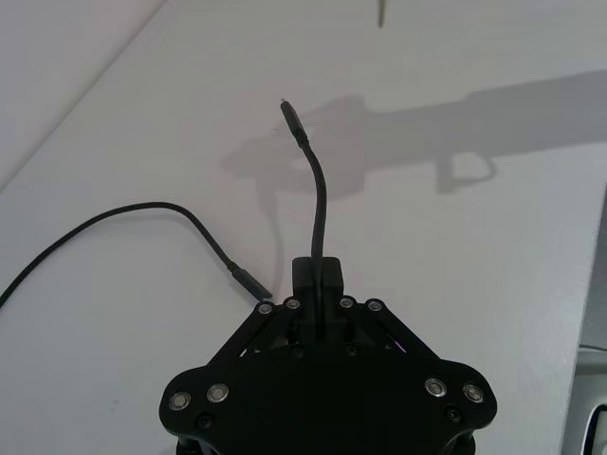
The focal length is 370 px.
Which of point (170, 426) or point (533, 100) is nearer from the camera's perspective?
point (170, 426)

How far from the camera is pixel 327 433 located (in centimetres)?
8.7

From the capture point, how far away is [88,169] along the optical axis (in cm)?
35.2

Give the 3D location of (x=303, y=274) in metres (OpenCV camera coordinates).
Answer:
(0.000, 0.019, 0.157)

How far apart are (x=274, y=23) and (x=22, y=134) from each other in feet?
0.977

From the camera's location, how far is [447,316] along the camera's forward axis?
8.56 inches

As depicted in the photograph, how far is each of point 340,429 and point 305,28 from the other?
0.400 meters

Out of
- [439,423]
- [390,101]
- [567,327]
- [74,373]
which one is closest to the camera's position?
[439,423]

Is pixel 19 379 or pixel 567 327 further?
pixel 19 379

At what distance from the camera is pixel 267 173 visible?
0.984 feet

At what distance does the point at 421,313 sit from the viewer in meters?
0.221

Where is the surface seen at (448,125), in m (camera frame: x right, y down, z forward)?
(0.111, -0.079, 0.284)

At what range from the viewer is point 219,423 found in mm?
90

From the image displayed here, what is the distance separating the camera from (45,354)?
26.3cm

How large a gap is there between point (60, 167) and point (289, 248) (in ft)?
0.854

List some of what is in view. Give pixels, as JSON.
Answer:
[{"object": "cable", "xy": [319, 204]}]

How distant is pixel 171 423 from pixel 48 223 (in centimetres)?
31.0

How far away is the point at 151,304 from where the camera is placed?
0.264 m
